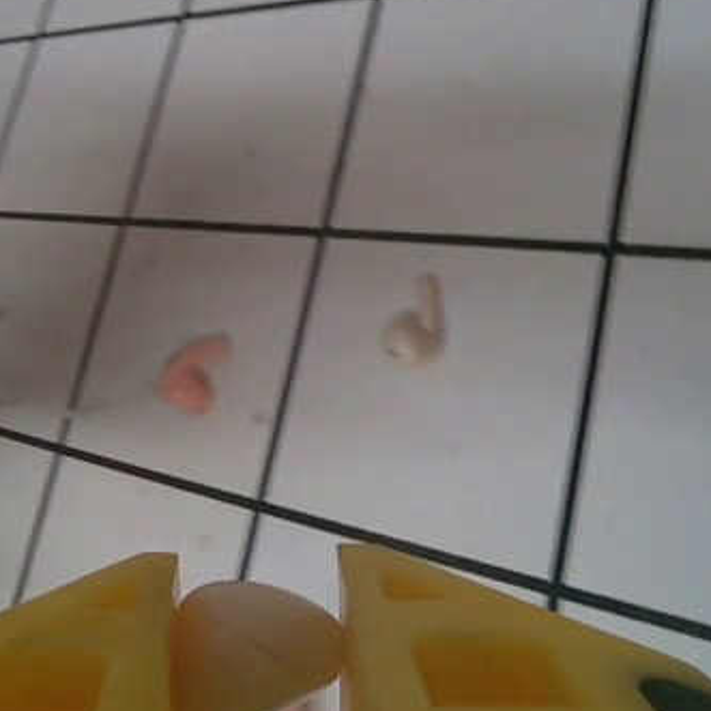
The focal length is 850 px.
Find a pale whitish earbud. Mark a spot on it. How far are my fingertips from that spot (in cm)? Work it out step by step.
Where the fingertips would meet: pixel (256, 599), depth ≈ 9.3 cm
Pale whitish earbud: pixel (413, 340), depth ≈ 27.9 cm
Ahead = object depth - fingertip depth = 27.9 - 9.3 = 18.6 cm
Right of the fingertips ≈ 5.6 cm
Down from the fingertips ≈ -1.7 cm
Total distance = sqrt(ahead^2 + right^2 + down^2) = sqrt(18.6^2 + 5.6^2 + (-1.7)^2) = 19.5 cm
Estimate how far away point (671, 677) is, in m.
0.062
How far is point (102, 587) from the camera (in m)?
0.081
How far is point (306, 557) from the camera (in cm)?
27.6
